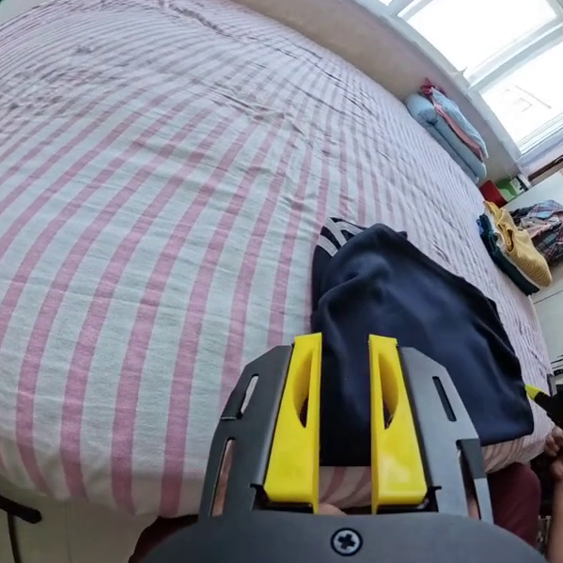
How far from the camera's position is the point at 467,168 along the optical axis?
5.276 ft

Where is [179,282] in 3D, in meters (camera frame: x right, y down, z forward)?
(-0.100, -0.002, 0.257)

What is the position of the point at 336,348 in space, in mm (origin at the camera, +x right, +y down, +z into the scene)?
(51, 63, 242)

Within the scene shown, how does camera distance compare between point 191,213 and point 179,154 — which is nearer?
point 191,213

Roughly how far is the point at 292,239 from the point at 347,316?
137mm

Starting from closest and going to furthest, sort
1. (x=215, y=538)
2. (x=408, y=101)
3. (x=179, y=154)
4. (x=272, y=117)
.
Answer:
(x=215, y=538), (x=179, y=154), (x=272, y=117), (x=408, y=101)

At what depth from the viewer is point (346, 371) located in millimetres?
231

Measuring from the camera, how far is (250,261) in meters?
0.315

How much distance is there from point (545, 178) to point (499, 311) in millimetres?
2692

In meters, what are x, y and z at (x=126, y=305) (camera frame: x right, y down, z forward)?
(-0.138, 0.015, 0.218)

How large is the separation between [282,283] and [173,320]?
13.6cm

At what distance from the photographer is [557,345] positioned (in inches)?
46.71

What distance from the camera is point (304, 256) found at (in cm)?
36.3

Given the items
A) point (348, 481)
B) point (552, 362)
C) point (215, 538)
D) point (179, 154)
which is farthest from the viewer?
point (552, 362)

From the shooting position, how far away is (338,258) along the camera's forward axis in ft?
1.091

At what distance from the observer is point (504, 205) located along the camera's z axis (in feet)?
6.707

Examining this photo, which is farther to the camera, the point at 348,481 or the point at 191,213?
the point at 191,213

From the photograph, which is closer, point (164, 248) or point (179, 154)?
point (164, 248)

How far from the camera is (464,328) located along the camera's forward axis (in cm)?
45.2

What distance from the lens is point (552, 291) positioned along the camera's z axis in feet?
4.489

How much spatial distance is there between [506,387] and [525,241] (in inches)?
40.66

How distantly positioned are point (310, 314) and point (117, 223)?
0.788ft

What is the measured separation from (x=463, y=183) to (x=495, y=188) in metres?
1.455
